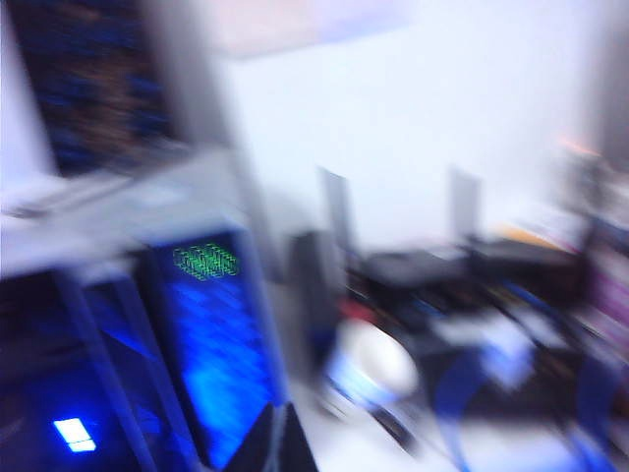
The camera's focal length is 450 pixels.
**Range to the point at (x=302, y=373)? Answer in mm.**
578 millimeters

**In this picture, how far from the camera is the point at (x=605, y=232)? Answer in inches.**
21.3 inches

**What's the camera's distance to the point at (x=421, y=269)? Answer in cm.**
59.3 centimeters

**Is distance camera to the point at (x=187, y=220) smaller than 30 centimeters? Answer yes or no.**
no

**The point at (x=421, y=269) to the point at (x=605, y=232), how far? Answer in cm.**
22.2 centimeters

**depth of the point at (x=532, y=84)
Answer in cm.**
74.3 centimeters

